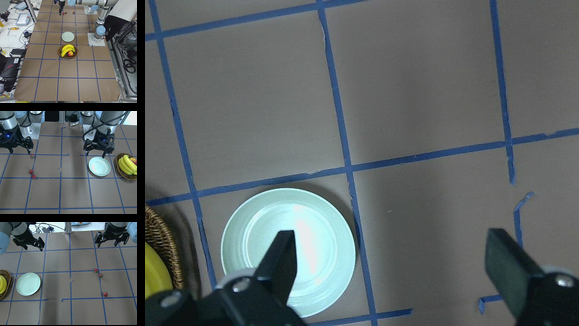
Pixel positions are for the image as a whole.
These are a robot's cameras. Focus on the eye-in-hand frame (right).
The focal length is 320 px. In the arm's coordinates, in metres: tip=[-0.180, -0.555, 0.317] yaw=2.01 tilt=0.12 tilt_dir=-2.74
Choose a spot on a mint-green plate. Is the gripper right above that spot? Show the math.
Mint-green plate: at (321, 248)
Going straight down, the gripper lands at: (379, 169)
Error right in the picture ≈ -0.088 m
Error up in the picture ≈ -0.119 m
Picture right, in the arm's axes = (cos(yaw), sin(yaw)) = (cos(2.01), sin(2.01)) = (-0.425, 0.905)
Picture up, in the arm's axes = (-sin(yaw), cos(yaw)) = (-0.905, -0.425)
Move = error right · picture right + error up · picture up = -0.088 · (-0.425, 0.905) + (-0.119) · (-0.905, -0.425) = (0.145, -0.029) m
New position = tip + move = (-0.180, -0.555) + (0.145, -0.029) = (-0.035, -0.584) m
Distance to move = √(0.145² + (-0.029)²) = 0.148 m
Lined up (within 0.02 m)? 0.148 ≥ 0.02, so no
